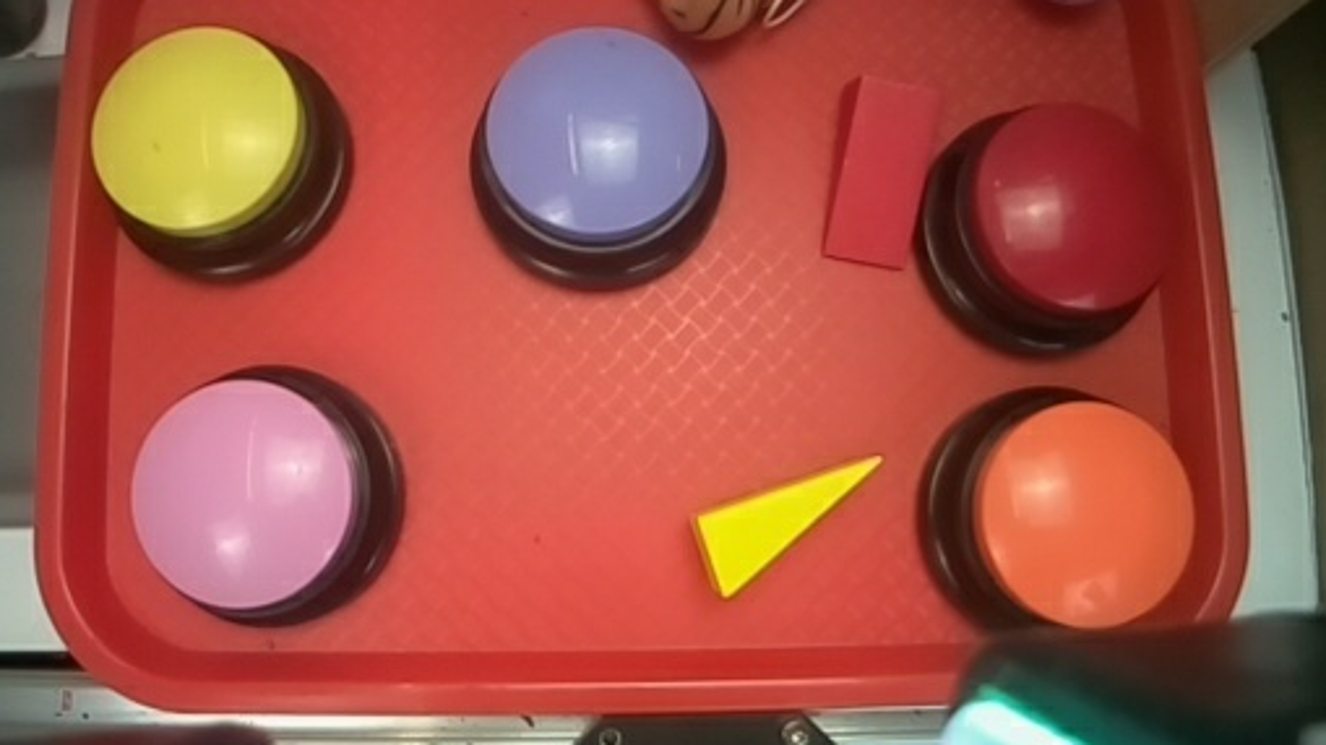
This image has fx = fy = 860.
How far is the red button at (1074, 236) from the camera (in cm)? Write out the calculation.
Actual span ≈ 7.0 cm
Edges: (1074, 105), (1074, 316)
Apparent span = 316 − 105 = 211 px
Depth = focal length × actual span ÷ apparent span = 860 × 7.0 ÷ 211 = 28.5 cm
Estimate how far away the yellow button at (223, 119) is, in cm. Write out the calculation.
Actual span ≈ 6.8 cm
Edges: (101, 181), (292, 85)
Apparent span = √((292 − 101)² + (181 − 85)²) = 214 px
Depth = focal length × actual span ÷ apparent span = 860 × 6.8 ÷ 214 = 27.3 cm
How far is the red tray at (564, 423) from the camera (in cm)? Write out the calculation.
Actual span ≈ 40.9 cm
Edges: (47, 293), (1222, 278)
Apparent span = √((1222 − 47)² + (293 − 278)²) = 1175 px
Depth = focal length × actual span ÷ apparent span = 860 × 40.9 ÷ 1175 = 29.9 cm
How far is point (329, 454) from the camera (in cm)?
26.1
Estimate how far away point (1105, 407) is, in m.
0.262
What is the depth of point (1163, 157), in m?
0.303
